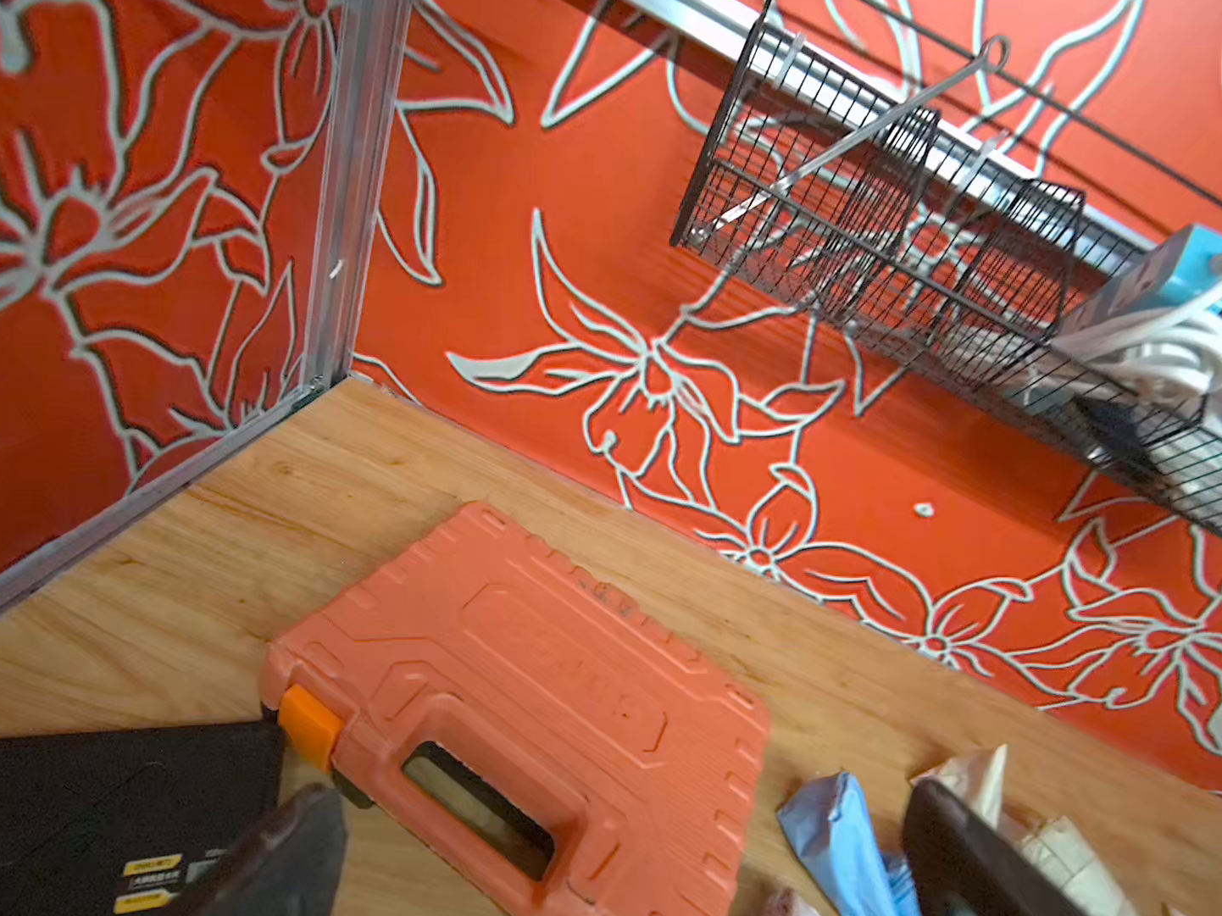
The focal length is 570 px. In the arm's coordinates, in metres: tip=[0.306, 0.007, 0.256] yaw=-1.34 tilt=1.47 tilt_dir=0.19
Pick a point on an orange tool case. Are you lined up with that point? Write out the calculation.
Orange tool case: pixel (529, 700)
Where the gripper would land, going straight down: below the picture
Gap right in the picture ≈ 0.022 m
Gap up in the picture ≈ 0.157 m
Picture right, in the arm's axes = (cos(yaw), sin(yaw)) = (cos(-1.34), sin(-1.34)) = (0.229, -0.973)
Picture up, in the arm's axes = (-sin(yaw), cos(yaw)) = (0.973, 0.229)
Move = gap right * picture right + gap up * picture up = 0.022 * (0.229, -0.973) + 0.157 * (0.973, 0.229) = (0.158, 0.015) m
Goal = tip + move = (0.306, 0.007) + (0.158, 0.015) = (0.464, 0.022) m
Length of the move = sqrt(0.158^2 + 0.015^2) = 0.159 m
Lined up (within 0.02 m)? 0.159 >= 0.02, so no
